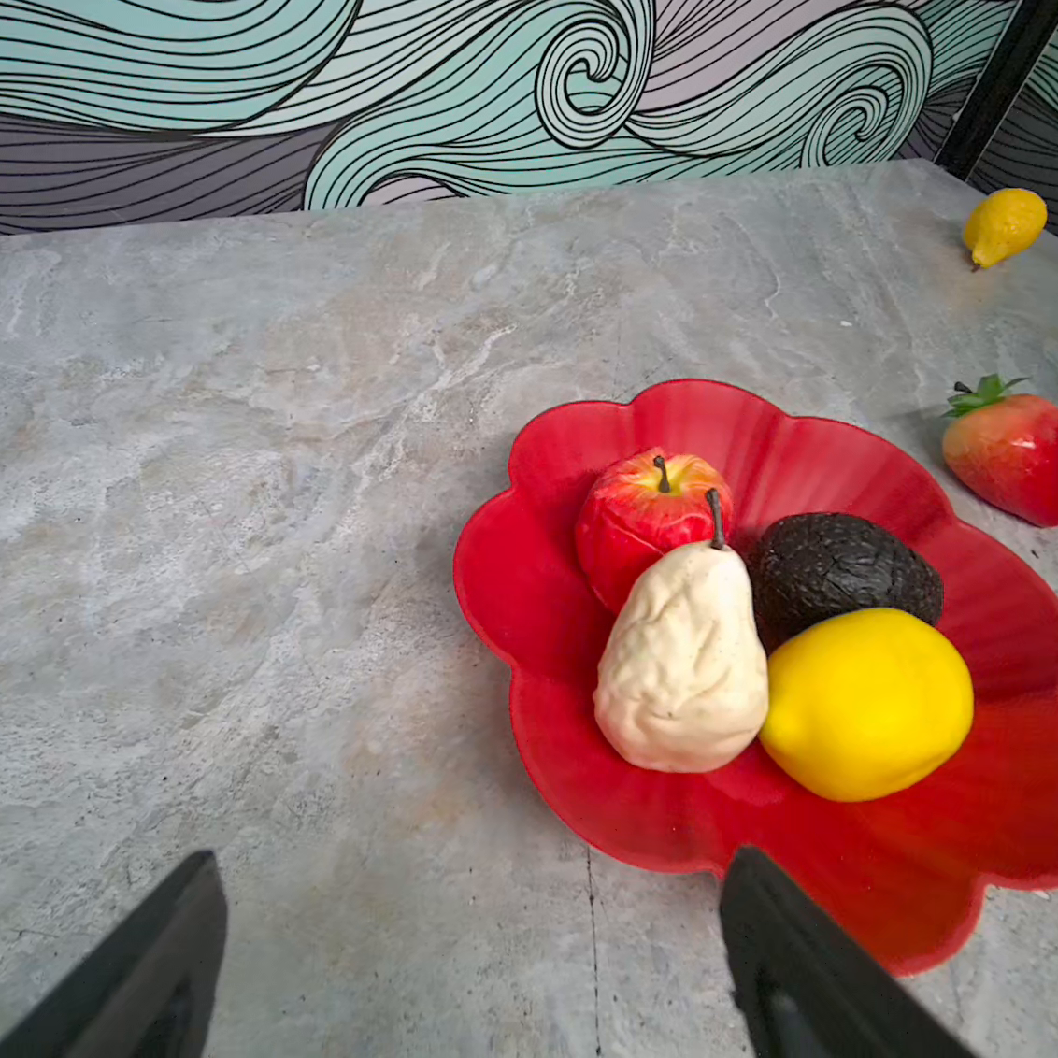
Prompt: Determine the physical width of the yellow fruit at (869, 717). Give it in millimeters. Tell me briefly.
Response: Looks like 77 mm.

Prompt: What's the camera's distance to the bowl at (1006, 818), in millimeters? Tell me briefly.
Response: 223 mm or so.

